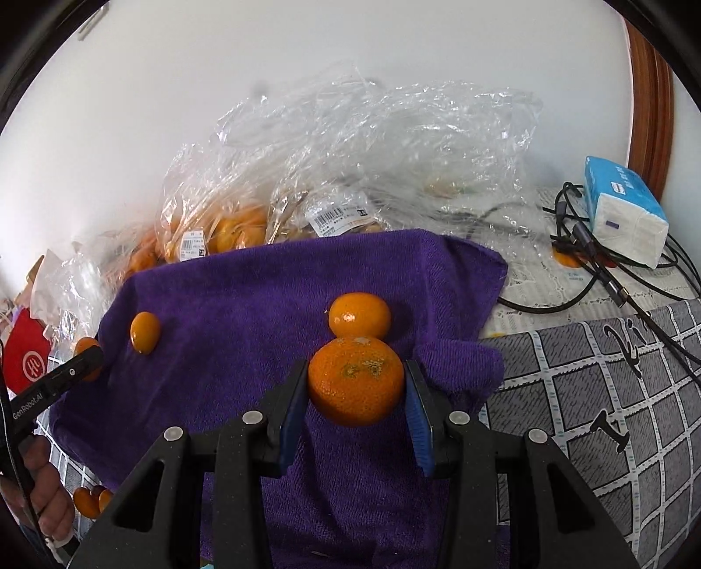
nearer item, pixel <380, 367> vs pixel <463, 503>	Pixel <463, 503>.
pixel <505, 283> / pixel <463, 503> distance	16.6 centimetres.
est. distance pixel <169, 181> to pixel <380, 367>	33.8 centimetres.
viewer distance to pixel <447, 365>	10.2 centimetres.
